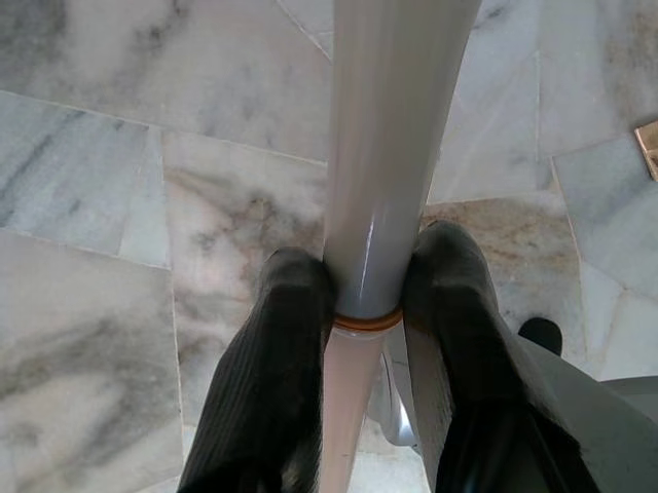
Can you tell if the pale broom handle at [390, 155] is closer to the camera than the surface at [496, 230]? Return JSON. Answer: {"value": true}
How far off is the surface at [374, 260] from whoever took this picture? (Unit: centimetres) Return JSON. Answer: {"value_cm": 9.1}
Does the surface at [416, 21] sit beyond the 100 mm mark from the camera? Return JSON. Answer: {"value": false}
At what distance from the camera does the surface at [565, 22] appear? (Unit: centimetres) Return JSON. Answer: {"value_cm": 67.2}
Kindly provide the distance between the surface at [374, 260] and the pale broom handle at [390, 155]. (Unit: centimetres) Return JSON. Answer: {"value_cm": 2.5}
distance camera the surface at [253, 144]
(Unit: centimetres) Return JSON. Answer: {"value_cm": 64.5}
